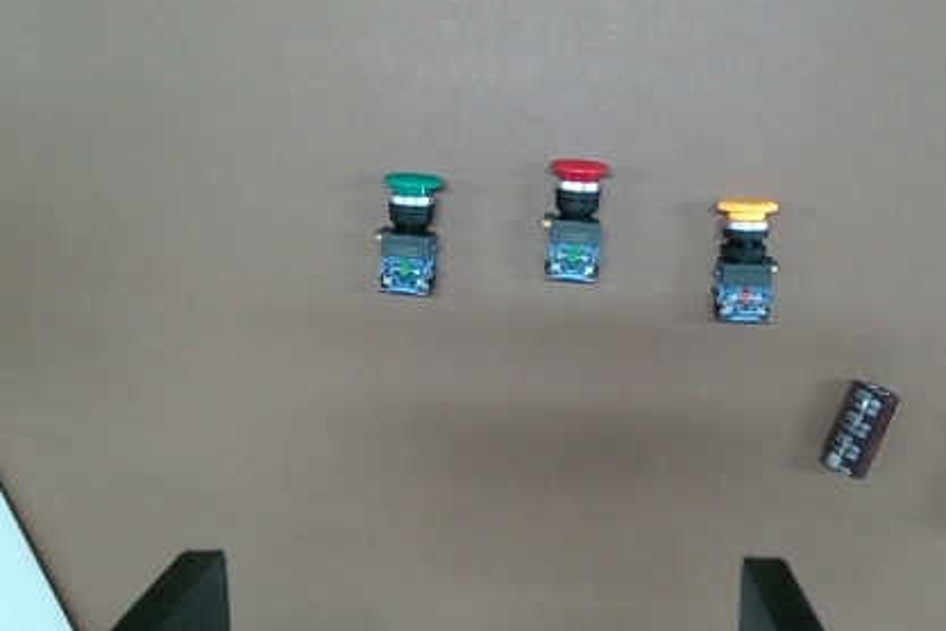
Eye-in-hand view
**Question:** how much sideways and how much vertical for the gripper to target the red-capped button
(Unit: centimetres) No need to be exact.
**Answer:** 4 cm to the right and 7 cm up

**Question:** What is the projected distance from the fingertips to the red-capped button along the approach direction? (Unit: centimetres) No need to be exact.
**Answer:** 42 cm

